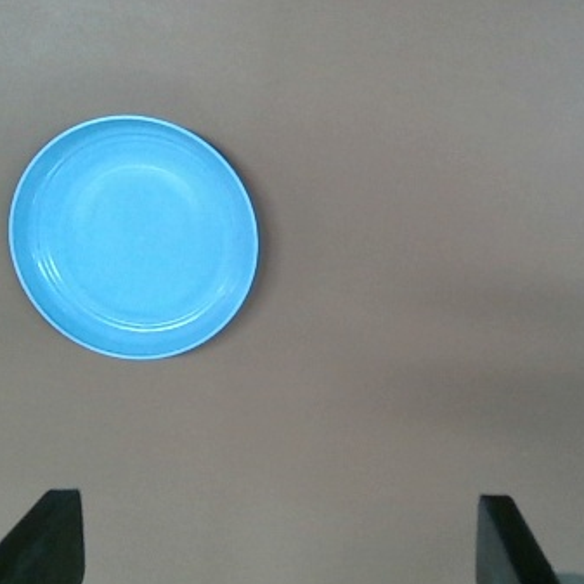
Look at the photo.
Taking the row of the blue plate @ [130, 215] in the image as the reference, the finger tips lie below it.
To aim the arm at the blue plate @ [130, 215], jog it 15 cm to the left and 5 cm up.
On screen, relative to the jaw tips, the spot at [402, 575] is lower.
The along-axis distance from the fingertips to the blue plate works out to 40 cm.
